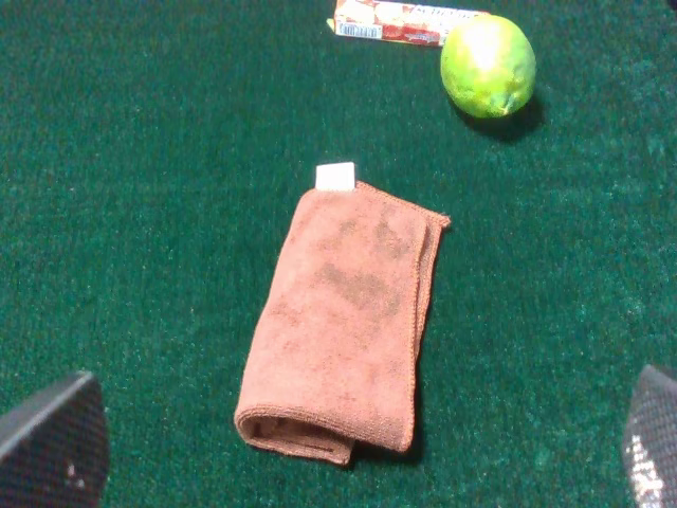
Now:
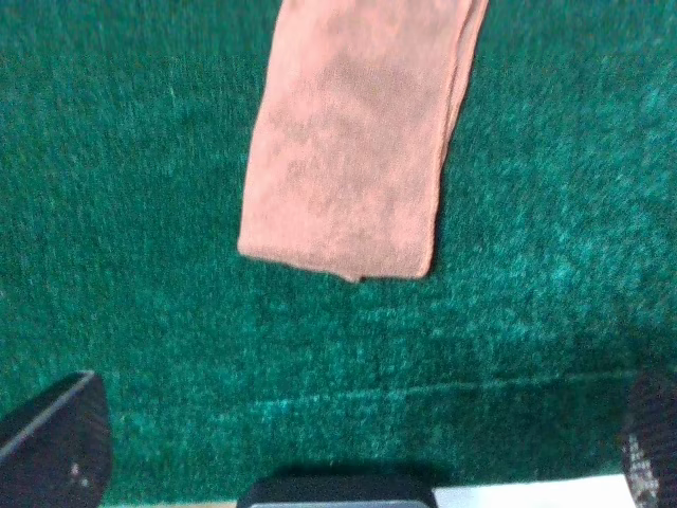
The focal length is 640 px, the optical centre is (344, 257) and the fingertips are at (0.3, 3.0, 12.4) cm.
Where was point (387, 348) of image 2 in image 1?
out of view
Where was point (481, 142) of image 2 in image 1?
[448, 345]
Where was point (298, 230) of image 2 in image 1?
[290, 389]
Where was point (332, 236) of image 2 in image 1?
[321, 394]
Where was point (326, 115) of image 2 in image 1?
[316, 306]
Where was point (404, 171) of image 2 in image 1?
[383, 353]
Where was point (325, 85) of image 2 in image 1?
[315, 284]
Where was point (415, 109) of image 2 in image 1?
[388, 307]
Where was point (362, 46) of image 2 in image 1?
[343, 259]
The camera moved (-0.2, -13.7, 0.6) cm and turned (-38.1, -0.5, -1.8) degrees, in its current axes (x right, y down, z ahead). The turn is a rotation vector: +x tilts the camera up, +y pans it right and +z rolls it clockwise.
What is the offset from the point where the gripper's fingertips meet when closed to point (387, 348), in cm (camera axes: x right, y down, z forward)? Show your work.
In image 1: out of view, so can't triangulate
Depth by eye ≈ 34.3 cm
Right of the camera = (x - centre x) * depth / focal length = (387 - 344) * 34.3 / 640 = 2.3 cm
Down from the camera = (y - centre y) * depth / focal length = (348 - 257) * 34.3 / 640 = 4.9 cm
From the fingertips = (right, down, depth) - fingertips = (2.3, 4.9, 34.3) - (0.3, 3.0, 12.4) = (2.0, 1.9, 21.9) cm
Between the fingers? no
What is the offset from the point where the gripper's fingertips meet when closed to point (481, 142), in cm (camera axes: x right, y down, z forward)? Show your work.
In image 1: (448, 345)
Lens distortion: small
Corrected for the turn = (448, 345) rotated by (38.1, 0.5, 1.8) degrees = (474, -112)
Disparity in y = -112 - 142 = -254 px
Pixels from centre = -112 - 257 = -369 px
Depth = (focal length * move down - pixels from centre * move ahead) / disparity = (640 * (-13.7) - (-369) * 0.6) / (-254) = (-8768 - (-221.4)) / (-254) = -8546.6 / (-254) = 33.6 cm
Right of the camera = (x - centre x) * depth / focal length = (481 - 344) * 33.6 / 640 = 7.2 cm
Down from the camera = (y - centre y) * depth / focal length = (142 - 257) * 33.6 / 640 = -6.0 cm
From the fingertips = (right, down, depth) - fingertips = (7.2, -6.0, 33.6) - (0.3, 3.0, 12.4) = (6.9, -9.0, 21.2) cm
Between the fingers? no
